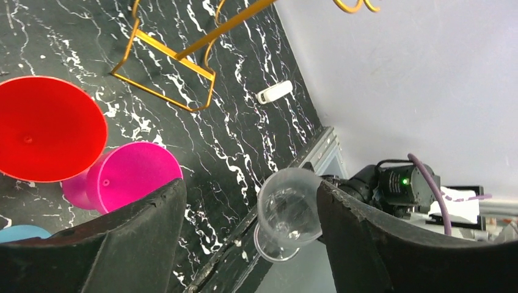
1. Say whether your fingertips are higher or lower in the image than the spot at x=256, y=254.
Higher
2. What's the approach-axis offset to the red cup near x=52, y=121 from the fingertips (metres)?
~0.104 m
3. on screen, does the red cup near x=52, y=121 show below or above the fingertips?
Above
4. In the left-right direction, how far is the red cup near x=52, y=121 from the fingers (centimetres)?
Left: 19.8 cm
